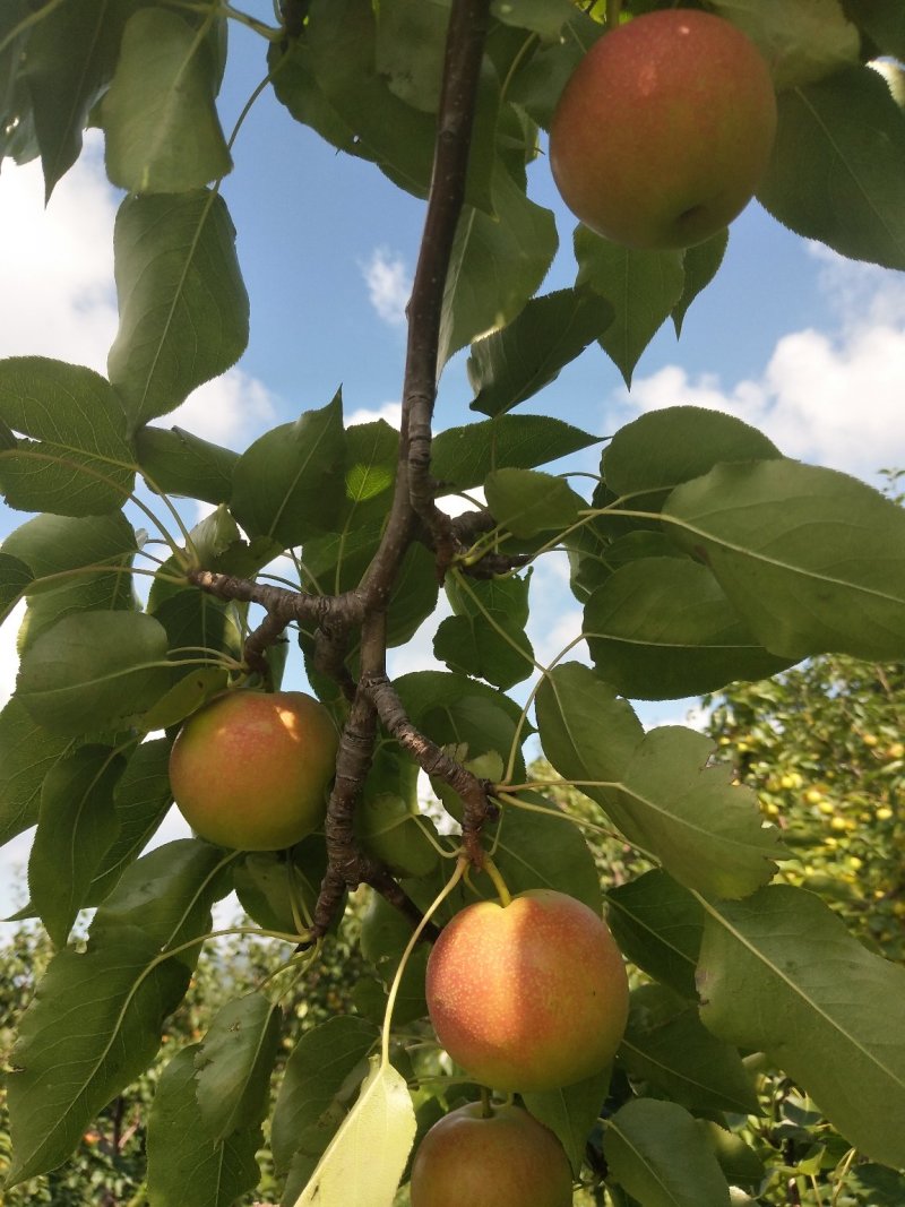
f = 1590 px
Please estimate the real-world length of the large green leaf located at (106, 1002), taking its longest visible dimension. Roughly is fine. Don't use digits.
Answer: Eleven centimetres.
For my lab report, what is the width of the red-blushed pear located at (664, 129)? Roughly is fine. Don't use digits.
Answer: Six centimetres.
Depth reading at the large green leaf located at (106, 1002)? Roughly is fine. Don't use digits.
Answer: Forty-five centimetres.
